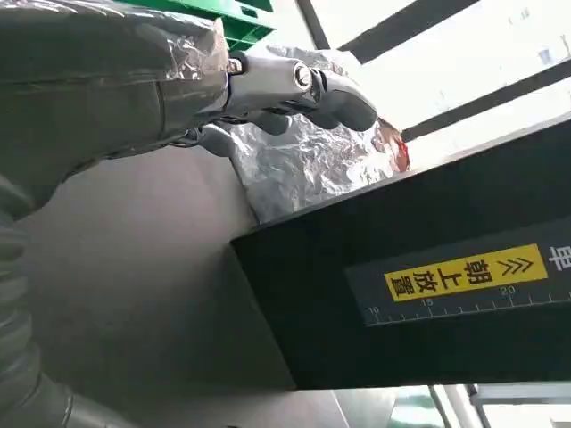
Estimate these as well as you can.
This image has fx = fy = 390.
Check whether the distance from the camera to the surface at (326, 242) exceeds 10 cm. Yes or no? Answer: yes
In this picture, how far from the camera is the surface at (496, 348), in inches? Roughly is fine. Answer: Looks like 9 in.
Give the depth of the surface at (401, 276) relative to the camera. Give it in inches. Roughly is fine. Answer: The depth is 10 in.
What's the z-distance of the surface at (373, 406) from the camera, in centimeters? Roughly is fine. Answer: Close to 42 cm.
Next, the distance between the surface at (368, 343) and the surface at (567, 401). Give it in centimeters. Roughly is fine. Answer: Roughly 188 cm.
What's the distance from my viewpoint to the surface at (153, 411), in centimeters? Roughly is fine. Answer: 22 cm, roughly.
